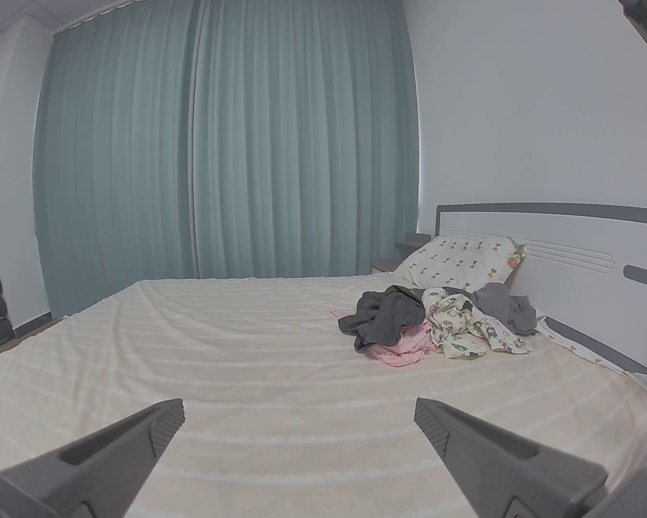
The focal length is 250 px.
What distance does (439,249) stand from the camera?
135.2 cm

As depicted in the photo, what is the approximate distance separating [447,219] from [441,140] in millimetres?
541

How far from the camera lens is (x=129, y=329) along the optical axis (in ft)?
2.232

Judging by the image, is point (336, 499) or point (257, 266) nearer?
point (336, 499)

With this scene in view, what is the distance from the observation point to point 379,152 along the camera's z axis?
181.7 cm

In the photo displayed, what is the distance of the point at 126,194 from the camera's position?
148.9 centimetres

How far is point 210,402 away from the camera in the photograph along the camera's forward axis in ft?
1.330

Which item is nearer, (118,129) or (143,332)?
(143,332)

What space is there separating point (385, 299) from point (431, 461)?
459mm

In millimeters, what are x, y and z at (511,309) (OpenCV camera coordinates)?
(661, 162, 744)

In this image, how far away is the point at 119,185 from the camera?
1.469 meters

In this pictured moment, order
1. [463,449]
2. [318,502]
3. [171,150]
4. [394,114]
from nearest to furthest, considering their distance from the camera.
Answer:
[463,449] < [318,502] < [171,150] < [394,114]

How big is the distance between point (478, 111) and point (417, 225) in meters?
0.957

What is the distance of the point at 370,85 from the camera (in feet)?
5.573

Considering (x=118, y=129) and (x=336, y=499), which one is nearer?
(x=336, y=499)

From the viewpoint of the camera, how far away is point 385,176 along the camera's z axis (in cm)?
186.0

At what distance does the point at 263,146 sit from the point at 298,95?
46.3cm

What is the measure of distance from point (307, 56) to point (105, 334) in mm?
2124

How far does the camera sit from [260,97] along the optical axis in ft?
5.131

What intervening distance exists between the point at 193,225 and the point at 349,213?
3.715 feet

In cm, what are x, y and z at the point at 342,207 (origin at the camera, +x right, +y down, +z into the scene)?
(13.7, -37.3, 179.2)

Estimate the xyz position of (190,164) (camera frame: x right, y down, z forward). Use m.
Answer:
(-0.922, -0.688, 1.546)

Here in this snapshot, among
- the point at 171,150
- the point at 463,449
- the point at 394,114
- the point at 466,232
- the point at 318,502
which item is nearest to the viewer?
the point at 463,449
